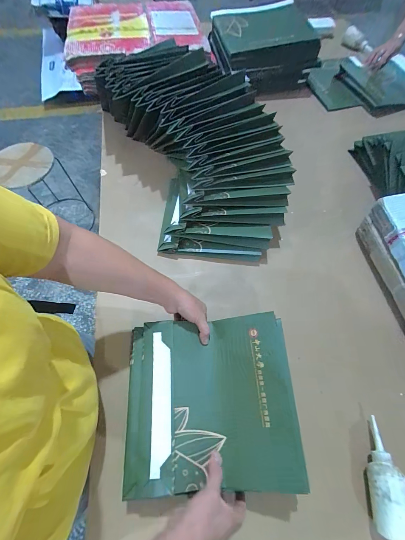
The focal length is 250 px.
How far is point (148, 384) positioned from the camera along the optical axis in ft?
1.473

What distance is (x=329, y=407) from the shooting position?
0.535m

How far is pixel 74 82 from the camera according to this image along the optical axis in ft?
5.716

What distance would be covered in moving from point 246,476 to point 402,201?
2.176 ft

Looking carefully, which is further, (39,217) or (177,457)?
(177,457)

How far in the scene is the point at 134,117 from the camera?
692 mm

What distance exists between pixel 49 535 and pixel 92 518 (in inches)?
4.94

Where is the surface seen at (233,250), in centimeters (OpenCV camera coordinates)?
(7.8, -5.0, 62.5)

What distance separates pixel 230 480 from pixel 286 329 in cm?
31.8

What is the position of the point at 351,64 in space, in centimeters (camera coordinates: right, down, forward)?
(57.6, -79.6, 95.4)

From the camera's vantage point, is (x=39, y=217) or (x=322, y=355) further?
(x=322, y=355)

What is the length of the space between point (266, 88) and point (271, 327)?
94.2cm

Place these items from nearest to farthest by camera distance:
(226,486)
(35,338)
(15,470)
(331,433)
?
(15,470) → (35,338) → (226,486) → (331,433)

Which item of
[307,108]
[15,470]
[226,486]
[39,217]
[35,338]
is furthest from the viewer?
[307,108]

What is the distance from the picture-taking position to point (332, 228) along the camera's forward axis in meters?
0.677

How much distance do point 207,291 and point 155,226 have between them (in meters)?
0.240

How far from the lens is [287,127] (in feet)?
3.290

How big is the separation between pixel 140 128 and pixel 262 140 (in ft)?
1.162

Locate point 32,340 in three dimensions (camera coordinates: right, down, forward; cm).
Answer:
(-15.2, 6.3, 21.9)

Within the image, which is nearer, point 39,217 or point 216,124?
point 39,217

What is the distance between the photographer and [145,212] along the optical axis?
721mm

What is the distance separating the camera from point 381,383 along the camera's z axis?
1.702ft

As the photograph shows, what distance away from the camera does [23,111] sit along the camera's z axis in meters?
1.742
